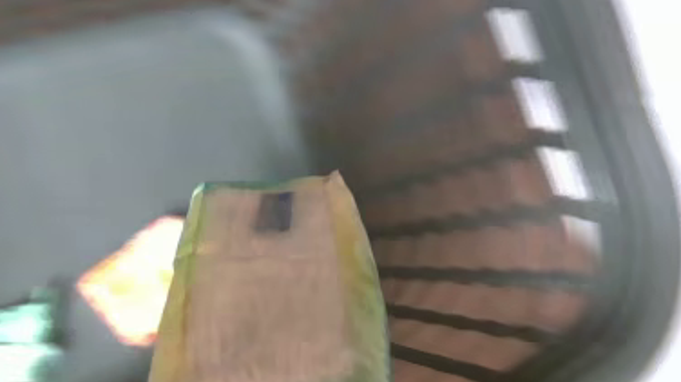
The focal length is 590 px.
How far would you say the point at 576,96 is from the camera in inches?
11.11

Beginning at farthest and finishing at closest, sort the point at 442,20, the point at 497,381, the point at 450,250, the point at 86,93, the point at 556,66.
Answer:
1. the point at 86,93
2. the point at 450,250
3. the point at 442,20
4. the point at 556,66
5. the point at 497,381

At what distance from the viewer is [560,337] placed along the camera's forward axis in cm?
26.6

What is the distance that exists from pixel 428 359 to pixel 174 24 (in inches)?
11.42

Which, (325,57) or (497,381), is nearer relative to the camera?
(497,381)

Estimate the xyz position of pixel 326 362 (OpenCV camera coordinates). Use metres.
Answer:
(-0.002, 0.020, 0.069)

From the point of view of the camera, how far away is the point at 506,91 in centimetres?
30.9

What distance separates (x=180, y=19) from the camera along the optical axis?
0.418m

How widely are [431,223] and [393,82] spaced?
0.295 ft

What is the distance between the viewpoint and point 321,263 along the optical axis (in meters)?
0.079

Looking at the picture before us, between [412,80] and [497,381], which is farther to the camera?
[412,80]

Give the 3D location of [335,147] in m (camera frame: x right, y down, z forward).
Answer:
(-0.005, -0.031, 0.432)

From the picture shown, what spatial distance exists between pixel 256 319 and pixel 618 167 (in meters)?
0.246

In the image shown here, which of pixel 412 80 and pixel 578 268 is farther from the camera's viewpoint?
pixel 412 80

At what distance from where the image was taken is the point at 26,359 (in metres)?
0.318

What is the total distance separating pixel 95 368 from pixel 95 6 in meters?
0.229

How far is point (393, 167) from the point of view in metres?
0.389

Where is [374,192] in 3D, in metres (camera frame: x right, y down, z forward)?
(0.022, 0.001, 0.412)

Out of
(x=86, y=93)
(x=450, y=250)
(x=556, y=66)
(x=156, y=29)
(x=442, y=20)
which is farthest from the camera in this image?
(x=156, y=29)

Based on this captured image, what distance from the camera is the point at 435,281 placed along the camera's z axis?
35.2 cm

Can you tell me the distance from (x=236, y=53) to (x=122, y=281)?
18.9 centimetres

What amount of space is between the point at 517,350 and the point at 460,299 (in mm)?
61

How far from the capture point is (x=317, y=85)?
0.427m
